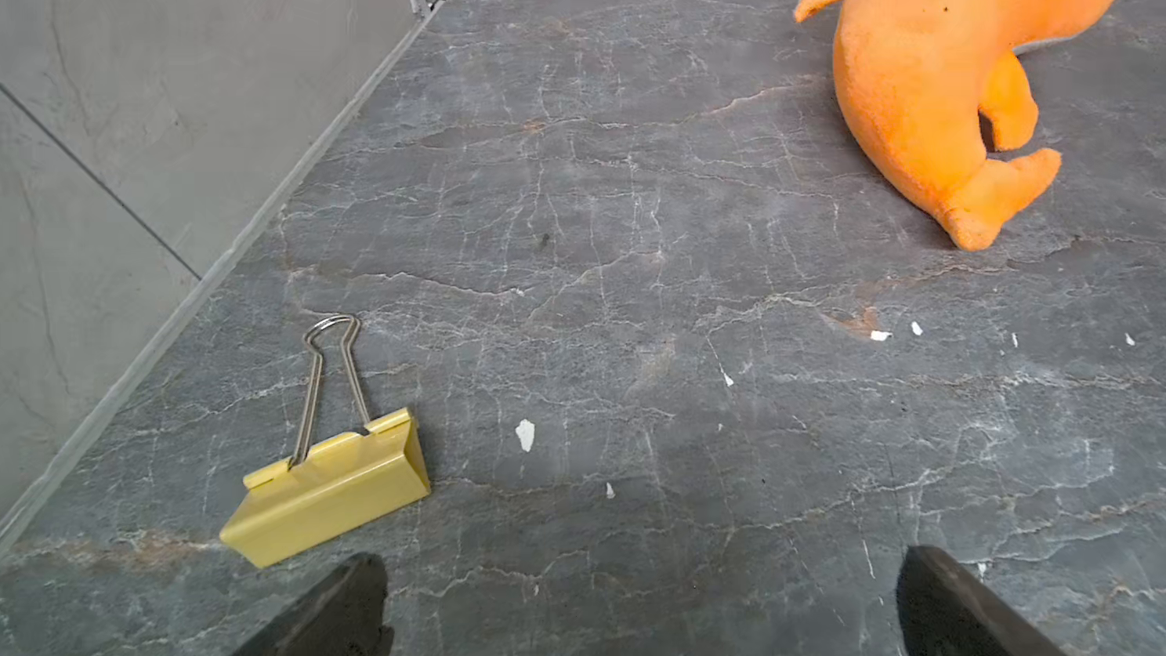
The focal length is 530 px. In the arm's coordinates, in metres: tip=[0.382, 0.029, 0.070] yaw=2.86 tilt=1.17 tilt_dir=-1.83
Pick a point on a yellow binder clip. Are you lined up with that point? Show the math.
Yellow binder clip: pixel (334, 489)
Going straight down, the gripper lands at: (654, 650)
Error right in the picture ≈ -0.092 m
Error up in the picture ≈ 0.036 m
Picture right, in the arm's axes = (cos(yaw), sin(yaw)) = (cos(2.86), sin(2.86)) = (-0.961, 0.278)
Picture up, in the arm's axes = (-sin(yaw), cos(yaw)) = (-0.278, -0.961)
Move = error right × picture right + error up × picture up = -0.092 × (-0.961, 0.278) + 0.036 × (-0.278, -0.961) = (0.078, -0.060) m
New position = tip + move = (0.382, 0.029) + (0.078, -0.060) = (0.460, -0.031) m
Length of the move = √(0.078² + (-0.060)²) = 0.098 m
Lined up (within 0.02 m)? 0.098 ≥ 0.02, so no
